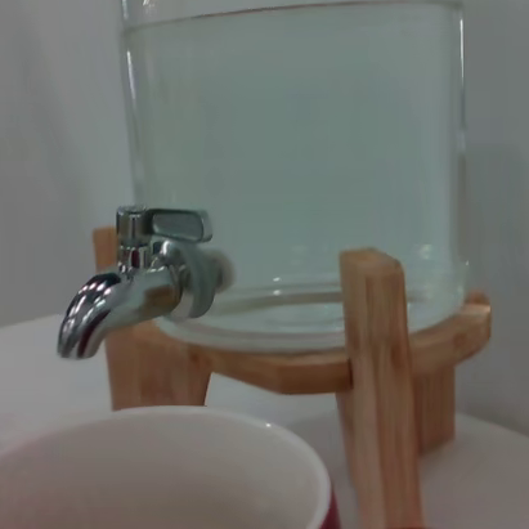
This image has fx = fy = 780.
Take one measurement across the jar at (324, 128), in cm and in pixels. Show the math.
True size ≈ 13.8 cm
Edges: (130, 132), (462, 126)
Size in pixels = sqrt((462 - 130)^2 + (132 - 126)^2) = 332 px
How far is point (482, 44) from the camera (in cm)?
44.0
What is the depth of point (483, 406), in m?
0.486
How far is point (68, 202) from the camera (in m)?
0.870
